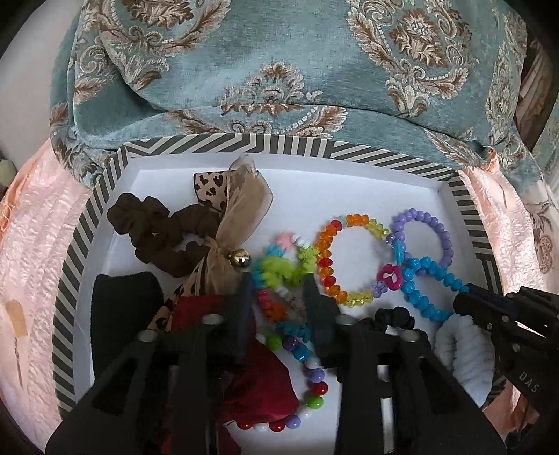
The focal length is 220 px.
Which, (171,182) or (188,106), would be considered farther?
(188,106)

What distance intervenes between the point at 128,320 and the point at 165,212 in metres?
0.075

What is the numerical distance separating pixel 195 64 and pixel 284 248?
0.212 meters

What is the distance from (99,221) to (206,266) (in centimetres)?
10.0

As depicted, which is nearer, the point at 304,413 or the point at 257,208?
the point at 304,413

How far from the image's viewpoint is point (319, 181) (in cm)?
17.6

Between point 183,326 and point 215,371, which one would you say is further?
point 183,326

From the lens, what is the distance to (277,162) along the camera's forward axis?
0.172 meters

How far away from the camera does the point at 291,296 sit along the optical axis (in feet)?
0.413

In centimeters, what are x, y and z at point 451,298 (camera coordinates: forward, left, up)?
(13.2, -14.9, -5.9)

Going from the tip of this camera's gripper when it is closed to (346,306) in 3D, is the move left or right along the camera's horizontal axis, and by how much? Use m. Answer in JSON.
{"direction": "right", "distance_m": 0.045}

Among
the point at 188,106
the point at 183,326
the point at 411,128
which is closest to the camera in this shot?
the point at 183,326

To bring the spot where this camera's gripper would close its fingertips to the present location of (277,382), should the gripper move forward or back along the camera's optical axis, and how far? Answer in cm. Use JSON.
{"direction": "back", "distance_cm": 4.2}

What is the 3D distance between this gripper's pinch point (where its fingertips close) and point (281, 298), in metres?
0.009

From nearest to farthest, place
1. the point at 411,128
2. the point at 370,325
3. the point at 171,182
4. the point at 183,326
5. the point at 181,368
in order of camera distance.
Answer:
the point at 181,368
the point at 183,326
the point at 370,325
the point at 171,182
the point at 411,128

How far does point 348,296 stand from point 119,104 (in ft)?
0.980

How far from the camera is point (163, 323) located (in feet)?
0.309

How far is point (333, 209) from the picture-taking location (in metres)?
0.164

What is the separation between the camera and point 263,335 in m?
0.115

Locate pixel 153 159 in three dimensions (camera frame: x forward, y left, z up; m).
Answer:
(0.160, 0.108, 0.061)

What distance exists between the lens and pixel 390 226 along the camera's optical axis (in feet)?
0.528

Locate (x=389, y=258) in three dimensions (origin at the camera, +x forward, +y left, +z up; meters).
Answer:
(0.146, -0.085, -0.022)

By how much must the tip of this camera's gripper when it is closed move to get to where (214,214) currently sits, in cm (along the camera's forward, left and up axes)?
(0.6, 4.0, 4.4)

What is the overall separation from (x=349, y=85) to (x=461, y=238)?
0.648ft

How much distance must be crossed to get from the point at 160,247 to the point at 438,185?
0.860ft

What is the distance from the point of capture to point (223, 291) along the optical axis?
110 mm

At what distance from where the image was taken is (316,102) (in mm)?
197
